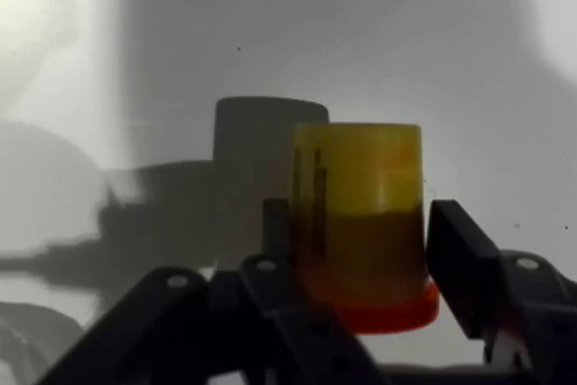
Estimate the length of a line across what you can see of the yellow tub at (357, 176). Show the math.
Physical span ≈ 5.7 cm
Edge pixels: (349, 123), (371, 332)
Span in pixels = √((371 − 349)² + (332 − 123)²) = 210 px
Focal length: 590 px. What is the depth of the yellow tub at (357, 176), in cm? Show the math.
Depth = focal length × physical span ÷ span in pixels = 590 × 5.7 ÷ 210 = 16.0 cm
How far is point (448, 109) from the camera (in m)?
0.224
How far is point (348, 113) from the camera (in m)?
0.216
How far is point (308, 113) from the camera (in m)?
0.212
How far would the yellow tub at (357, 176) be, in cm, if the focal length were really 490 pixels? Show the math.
Depth = focal length × physical span ÷ span in pixels = 490 × 5.7 ÷ 210 = 13.3 cm
